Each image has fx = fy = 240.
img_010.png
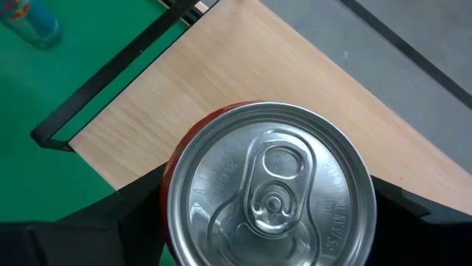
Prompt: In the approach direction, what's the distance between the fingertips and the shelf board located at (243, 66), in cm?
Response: 11 centimeters.

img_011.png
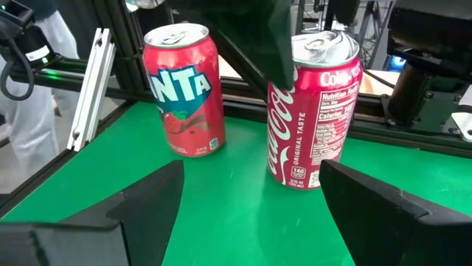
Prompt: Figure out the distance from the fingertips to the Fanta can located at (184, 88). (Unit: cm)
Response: 12 centimeters.

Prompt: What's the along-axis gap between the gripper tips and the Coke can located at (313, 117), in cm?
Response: 6 centimeters.

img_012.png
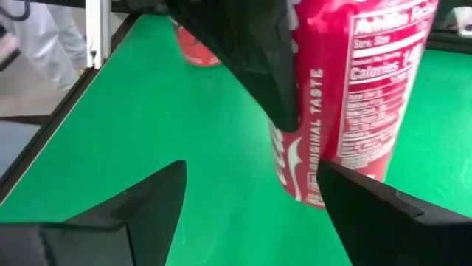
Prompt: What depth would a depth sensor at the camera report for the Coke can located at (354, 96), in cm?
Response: 8 centimeters.

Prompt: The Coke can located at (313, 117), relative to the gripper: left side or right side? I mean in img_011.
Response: Right.

